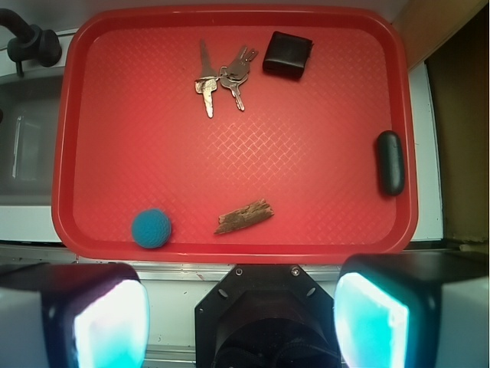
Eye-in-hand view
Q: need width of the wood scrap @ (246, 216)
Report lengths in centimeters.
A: 2 centimeters
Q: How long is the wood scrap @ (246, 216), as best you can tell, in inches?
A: 3 inches
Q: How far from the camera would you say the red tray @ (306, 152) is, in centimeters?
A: 31 centimeters
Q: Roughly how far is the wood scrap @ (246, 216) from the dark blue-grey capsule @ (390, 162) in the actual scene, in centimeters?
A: 18 centimeters
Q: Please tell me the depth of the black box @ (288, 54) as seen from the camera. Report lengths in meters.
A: 0.30 meters
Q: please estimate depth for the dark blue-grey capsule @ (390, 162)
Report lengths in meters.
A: 0.28 meters
